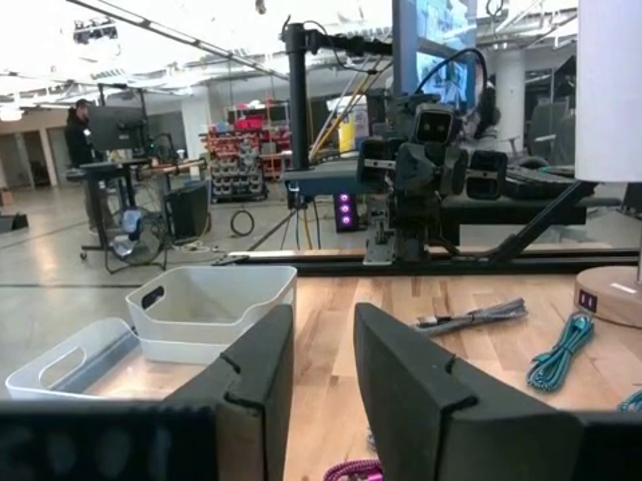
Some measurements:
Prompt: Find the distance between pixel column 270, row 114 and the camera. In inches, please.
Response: 213.1

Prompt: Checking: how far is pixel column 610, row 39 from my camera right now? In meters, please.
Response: 0.484

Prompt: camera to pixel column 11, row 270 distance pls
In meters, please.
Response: 3.920

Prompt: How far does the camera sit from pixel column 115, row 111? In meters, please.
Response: 3.707

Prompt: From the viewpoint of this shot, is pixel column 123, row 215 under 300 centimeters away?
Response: no

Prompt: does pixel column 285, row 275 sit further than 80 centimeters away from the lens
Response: no

